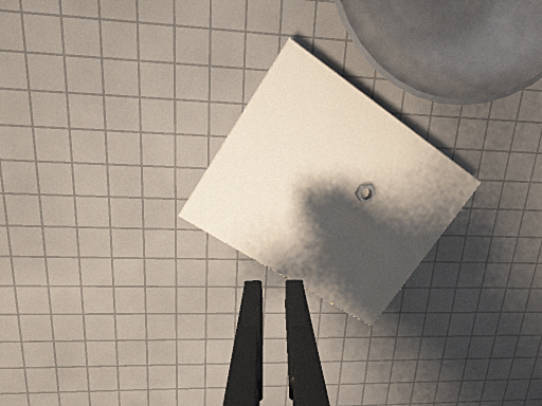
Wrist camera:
<question>Guess how far point 78,306 is from the lens. (in millimetres) Roughly is fine.</question>
<answer>roughly 223 mm</answer>
<question>What is the depth value of the nut at 368,197 (millimetres)? Roughly is fine.</question>
<answer>roughly 201 mm</answer>
<question>Give me the range from the camera to point 33,81. (in millimetres) Roughly is fine.</question>
<answer>roughly 191 mm</answer>
<question>what's the real distance the box at 314,181 to the nut at 368,197
(in millimetres) Roughly is fine.</question>
<answer>roughly 34 mm</answer>
<question>Let me know the depth of point 159,159. (in millimetres) Roughly is fine.</question>
<answer>roughly 207 mm</answer>
<question>Determine whether the box at 314,181 is located at a distance greater than 150 mm from the camera. Reply YES or NO.</question>
<answer>YES</answer>
<question>So how far away from us is point 3,185 in this picture (millimetres)? Roughly is fine.</question>
<answer>roughly 201 mm</answer>
<question>point 120,163 further than 400 mm from cam
Reply YES or NO.</question>
<answer>NO</answer>
